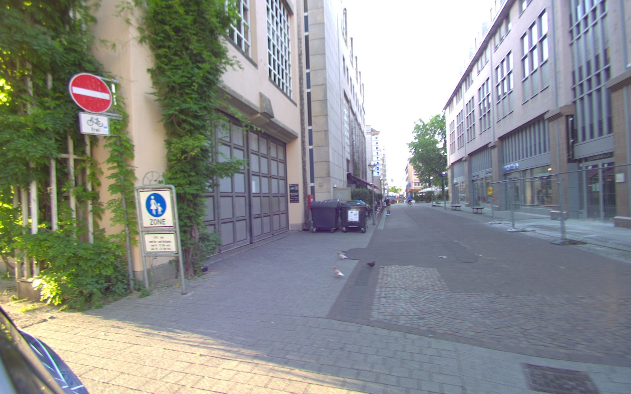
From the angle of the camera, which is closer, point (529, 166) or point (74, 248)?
point (74, 248)

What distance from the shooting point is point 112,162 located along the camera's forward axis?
5426mm

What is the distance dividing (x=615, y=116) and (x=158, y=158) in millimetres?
16492

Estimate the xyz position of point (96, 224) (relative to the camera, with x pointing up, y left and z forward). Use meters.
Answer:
(-0.50, 3.87, 5.92)

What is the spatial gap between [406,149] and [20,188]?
202 feet

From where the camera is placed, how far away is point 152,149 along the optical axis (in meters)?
5.95

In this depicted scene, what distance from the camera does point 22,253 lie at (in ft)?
16.9

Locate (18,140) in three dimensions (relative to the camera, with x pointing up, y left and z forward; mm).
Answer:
(777, 4177, 4695)

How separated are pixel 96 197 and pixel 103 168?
1.70ft

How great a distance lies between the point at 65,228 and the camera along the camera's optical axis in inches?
211

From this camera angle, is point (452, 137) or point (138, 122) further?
point (452, 137)

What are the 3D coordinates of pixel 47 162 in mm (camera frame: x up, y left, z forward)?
(504, 4046, 5034)

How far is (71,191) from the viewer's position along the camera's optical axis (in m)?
5.44

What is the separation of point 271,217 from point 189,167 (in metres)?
7.54

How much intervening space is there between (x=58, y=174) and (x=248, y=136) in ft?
22.5

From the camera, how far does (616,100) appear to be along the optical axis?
12.3 m

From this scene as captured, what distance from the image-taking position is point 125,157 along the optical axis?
5.63 m

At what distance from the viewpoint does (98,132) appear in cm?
514

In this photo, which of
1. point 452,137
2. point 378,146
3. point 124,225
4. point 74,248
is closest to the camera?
point 74,248

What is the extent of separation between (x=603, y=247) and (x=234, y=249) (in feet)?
32.8

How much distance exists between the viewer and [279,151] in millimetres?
15254

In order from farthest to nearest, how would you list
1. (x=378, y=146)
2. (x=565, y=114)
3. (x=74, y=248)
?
(x=378, y=146) > (x=565, y=114) > (x=74, y=248)

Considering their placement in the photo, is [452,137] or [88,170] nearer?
[88,170]
